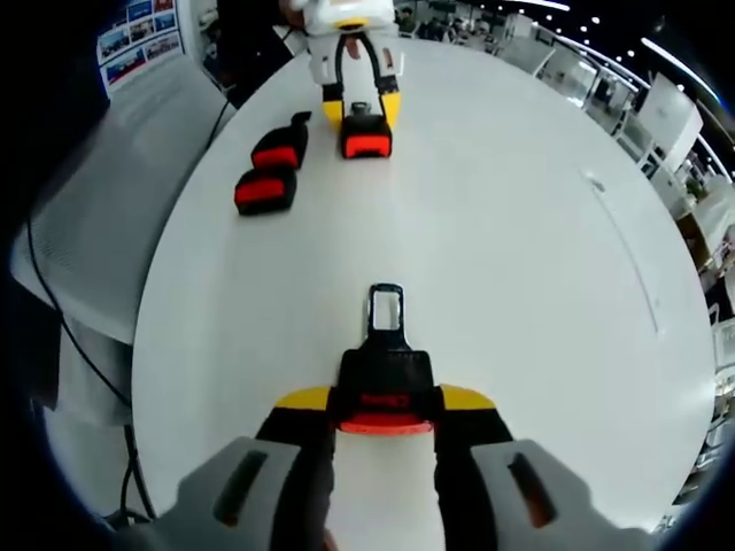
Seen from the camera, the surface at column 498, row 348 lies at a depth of 139 mm.
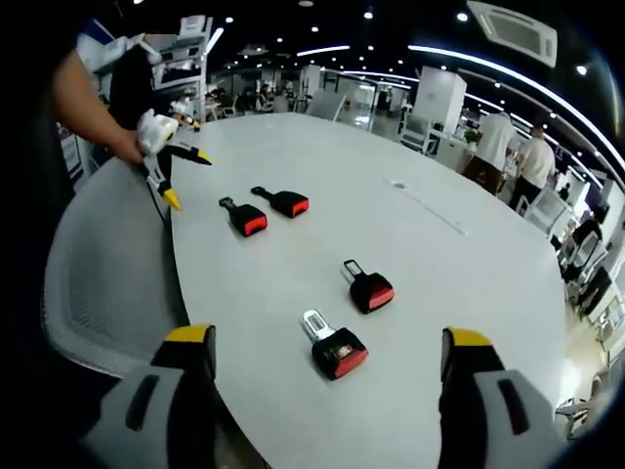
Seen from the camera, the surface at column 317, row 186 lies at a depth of 504 mm.
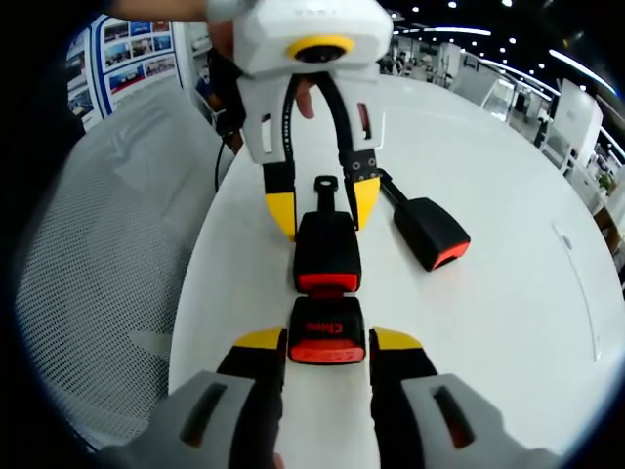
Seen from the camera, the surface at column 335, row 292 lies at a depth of 140 mm.
